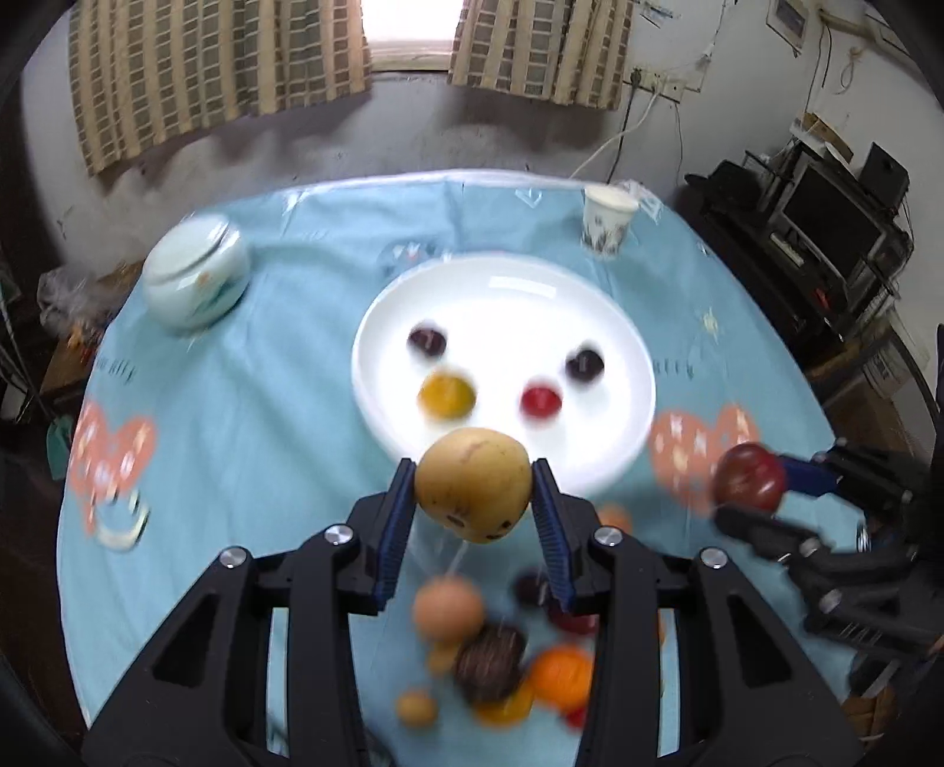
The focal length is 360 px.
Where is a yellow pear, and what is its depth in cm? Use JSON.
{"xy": [472, 492], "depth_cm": 9.8}
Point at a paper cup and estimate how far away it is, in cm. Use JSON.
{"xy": [607, 221], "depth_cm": 39.1}
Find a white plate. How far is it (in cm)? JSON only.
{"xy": [613, 330], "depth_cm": 33.2}
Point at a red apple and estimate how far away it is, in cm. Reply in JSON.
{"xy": [749, 485], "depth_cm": 11.3}
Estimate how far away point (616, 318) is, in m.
0.331
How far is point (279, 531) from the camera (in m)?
0.214
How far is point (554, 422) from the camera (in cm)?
28.6
